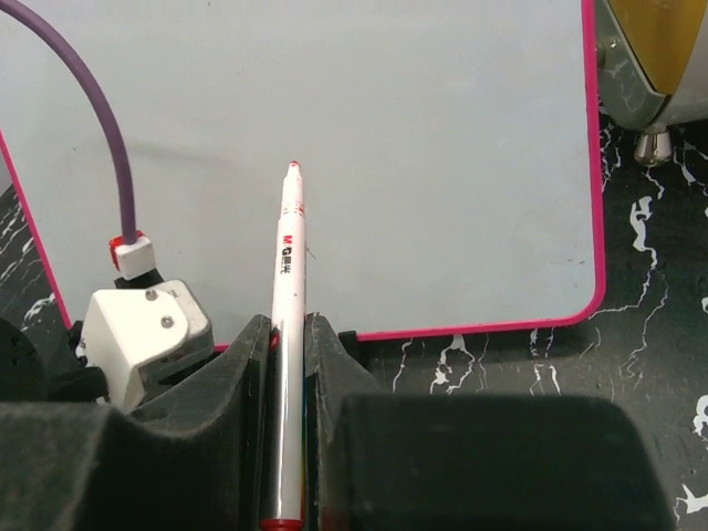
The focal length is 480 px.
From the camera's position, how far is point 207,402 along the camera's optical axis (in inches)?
3.15

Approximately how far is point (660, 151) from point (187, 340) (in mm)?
374

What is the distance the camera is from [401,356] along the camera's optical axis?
14.33 inches

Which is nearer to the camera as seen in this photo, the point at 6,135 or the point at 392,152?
the point at 392,152

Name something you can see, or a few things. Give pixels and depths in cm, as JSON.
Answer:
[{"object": "white marker", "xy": [289, 278], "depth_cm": 14.5}]

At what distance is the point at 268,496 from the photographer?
98mm

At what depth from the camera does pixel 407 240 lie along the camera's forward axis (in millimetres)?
322

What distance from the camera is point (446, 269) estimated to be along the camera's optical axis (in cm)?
32.3

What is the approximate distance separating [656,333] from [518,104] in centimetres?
17.6

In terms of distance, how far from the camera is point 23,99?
33.8 centimetres

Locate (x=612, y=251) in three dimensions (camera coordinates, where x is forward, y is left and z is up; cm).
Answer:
(36.9, -18.9, 1.0)

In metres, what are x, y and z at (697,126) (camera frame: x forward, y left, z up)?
(0.412, -0.277, 0.113)

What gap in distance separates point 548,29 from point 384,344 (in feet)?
0.757

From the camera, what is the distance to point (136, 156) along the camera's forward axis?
13.22 inches

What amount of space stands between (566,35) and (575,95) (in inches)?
1.26

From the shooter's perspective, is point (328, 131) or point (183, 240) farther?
point (183, 240)

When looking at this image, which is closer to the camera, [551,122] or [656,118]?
[551,122]

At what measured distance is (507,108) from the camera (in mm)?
287
